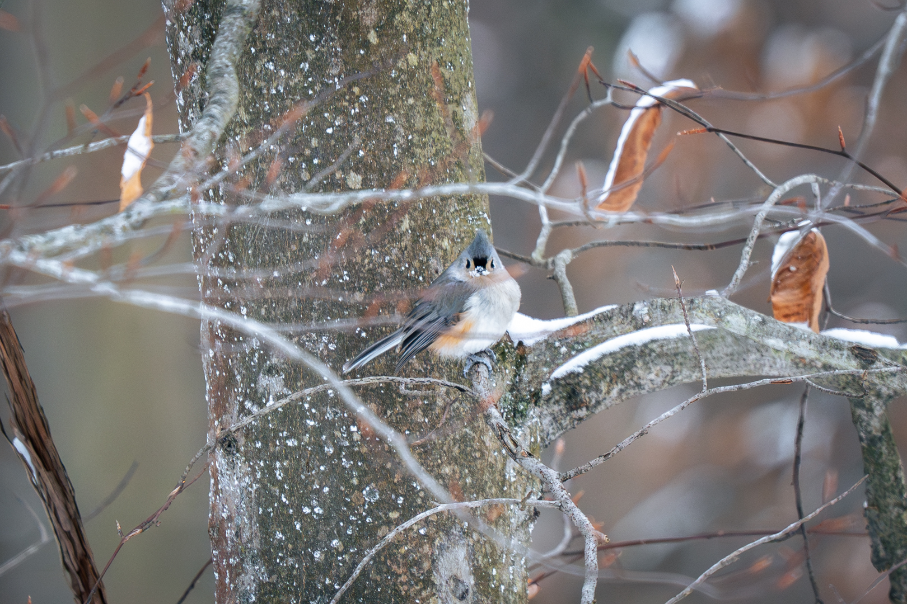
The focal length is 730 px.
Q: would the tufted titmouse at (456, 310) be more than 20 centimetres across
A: No
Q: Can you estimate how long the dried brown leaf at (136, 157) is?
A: About 7.0 centimetres.
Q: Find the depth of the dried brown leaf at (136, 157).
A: Around 44.2 centimetres.
